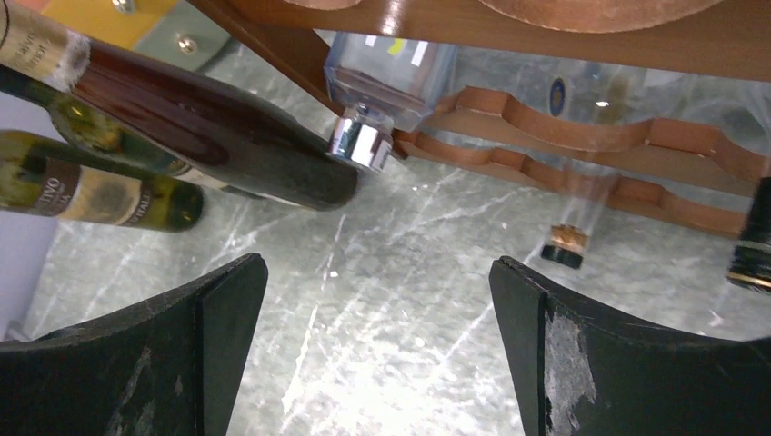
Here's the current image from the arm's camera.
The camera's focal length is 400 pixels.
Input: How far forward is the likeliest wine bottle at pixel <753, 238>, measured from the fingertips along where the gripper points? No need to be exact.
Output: 2 cm
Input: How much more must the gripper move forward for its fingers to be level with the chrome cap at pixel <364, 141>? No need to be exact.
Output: 9 cm
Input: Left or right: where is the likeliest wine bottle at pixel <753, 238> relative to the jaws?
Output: right
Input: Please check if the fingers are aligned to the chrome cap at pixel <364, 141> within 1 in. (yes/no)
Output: yes
